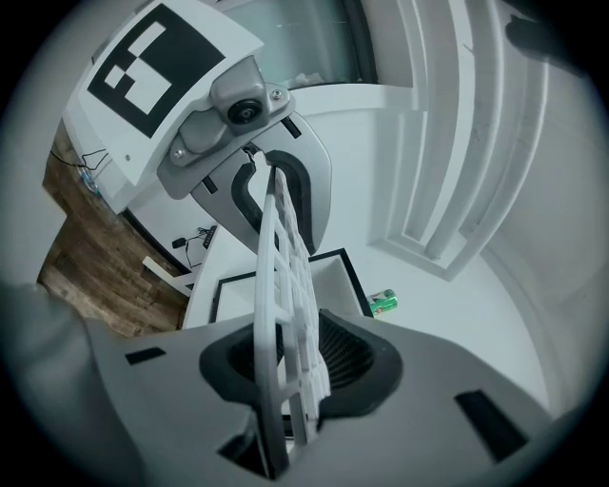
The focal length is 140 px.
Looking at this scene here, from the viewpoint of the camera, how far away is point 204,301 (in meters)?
0.406

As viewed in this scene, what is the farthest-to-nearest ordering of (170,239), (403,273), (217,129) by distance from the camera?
1. (403,273)
2. (170,239)
3. (217,129)

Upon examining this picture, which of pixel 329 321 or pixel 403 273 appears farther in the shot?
pixel 403 273

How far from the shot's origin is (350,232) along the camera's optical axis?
42.32 inches

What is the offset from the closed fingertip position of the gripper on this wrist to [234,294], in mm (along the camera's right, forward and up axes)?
(-248, 372, -144)

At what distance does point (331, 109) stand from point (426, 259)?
47.99 inches

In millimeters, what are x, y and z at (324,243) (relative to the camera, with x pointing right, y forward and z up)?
(154, 1086, -19)

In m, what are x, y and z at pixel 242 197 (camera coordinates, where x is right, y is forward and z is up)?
(-0.044, 0.095, 0.031)

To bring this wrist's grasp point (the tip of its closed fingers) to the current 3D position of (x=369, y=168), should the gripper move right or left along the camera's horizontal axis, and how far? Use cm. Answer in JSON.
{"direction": "right", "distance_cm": 39.6}

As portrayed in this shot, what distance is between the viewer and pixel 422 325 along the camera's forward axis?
650 millimetres

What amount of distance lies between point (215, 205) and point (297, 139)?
7.1 centimetres

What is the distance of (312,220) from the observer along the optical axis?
0.364 feet

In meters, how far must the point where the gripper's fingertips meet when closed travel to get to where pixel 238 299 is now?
0.471

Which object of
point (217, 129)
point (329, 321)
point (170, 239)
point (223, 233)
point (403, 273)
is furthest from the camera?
point (403, 273)

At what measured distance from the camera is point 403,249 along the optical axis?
1.079 metres

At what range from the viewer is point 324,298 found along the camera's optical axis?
56.0 centimetres

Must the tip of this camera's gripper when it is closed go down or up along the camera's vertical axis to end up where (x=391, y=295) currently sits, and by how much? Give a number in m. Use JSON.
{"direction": "down", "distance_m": 0.123}

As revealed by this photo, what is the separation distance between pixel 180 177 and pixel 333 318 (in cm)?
14.1

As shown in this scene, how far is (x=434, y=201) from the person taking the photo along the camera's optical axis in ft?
2.818

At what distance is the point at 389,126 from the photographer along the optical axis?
1.993ft

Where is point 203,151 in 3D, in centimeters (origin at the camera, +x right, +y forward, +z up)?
(-6.0, 6.7, 5.3)

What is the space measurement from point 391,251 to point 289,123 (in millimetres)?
1261

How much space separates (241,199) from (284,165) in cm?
4.0

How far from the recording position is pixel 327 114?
533 mm

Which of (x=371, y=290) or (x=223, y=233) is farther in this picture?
(x=371, y=290)

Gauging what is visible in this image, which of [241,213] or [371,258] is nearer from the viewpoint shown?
[241,213]

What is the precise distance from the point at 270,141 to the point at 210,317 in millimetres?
536
